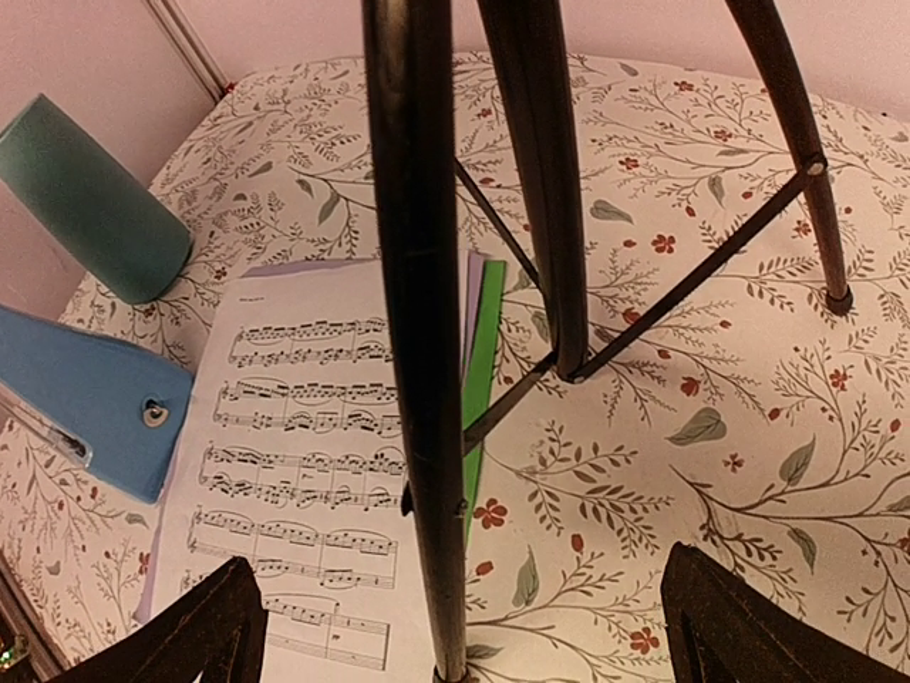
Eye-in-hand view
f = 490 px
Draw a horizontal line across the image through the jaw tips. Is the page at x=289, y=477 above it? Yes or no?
Yes
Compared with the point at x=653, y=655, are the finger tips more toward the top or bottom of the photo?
Top
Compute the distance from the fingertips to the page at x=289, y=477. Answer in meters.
0.219 metres
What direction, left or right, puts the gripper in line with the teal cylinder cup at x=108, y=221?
Left
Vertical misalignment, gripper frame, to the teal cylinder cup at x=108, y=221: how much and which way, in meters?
Up: 0.037 metres
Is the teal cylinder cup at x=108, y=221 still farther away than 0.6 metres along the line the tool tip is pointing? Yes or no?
No
